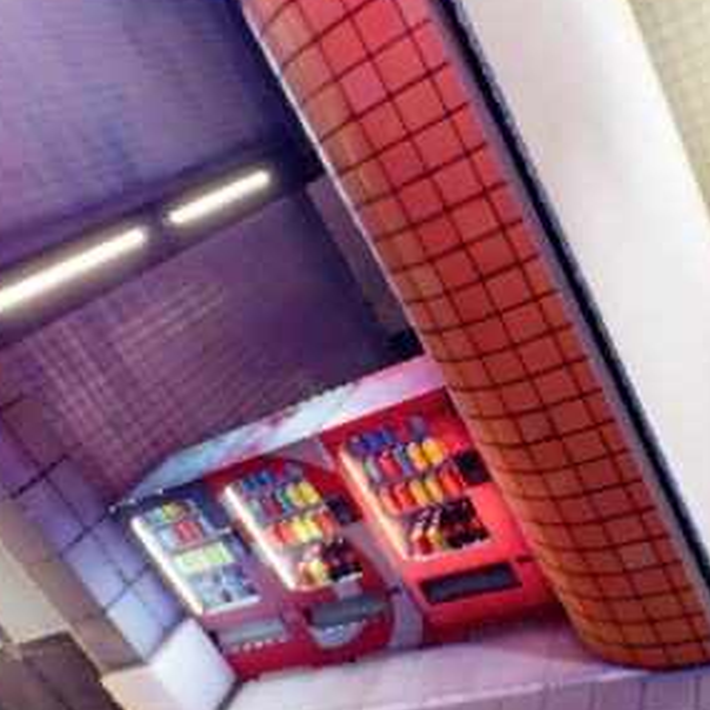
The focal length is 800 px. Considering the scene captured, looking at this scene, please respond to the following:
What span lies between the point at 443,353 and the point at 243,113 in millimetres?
7495

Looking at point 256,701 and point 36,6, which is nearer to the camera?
point 256,701

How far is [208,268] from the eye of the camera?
9.44 metres

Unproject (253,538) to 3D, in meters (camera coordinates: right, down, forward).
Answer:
(-0.79, 1.52, 6.47)

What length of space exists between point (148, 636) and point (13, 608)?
442 centimetres

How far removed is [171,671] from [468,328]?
173 inches

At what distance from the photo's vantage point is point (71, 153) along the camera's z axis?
842 centimetres

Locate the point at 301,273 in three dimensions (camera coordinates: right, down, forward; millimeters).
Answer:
(-649, -1001, 10906)

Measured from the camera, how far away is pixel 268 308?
33.0 ft

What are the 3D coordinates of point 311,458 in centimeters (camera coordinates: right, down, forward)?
(-30, 79, 589)

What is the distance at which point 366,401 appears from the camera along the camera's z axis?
587cm

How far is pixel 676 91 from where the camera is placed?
33.3 ft

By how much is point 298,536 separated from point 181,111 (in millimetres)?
5788

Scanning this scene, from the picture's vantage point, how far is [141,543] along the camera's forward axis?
703 cm

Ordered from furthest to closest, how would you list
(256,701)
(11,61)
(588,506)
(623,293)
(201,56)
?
(201,56), (11,61), (256,701), (623,293), (588,506)

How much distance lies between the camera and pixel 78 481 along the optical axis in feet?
22.7

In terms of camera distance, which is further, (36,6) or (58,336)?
(36,6)

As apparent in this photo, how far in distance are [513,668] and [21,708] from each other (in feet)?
18.1

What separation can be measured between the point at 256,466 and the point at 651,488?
3025 millimetres

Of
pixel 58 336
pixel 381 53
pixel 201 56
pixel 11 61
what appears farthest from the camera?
pixel 201 56

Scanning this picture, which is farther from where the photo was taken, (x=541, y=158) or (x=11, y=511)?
(x=11, y=511)

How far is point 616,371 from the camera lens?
4.31m

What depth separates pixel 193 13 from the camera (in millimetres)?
11017
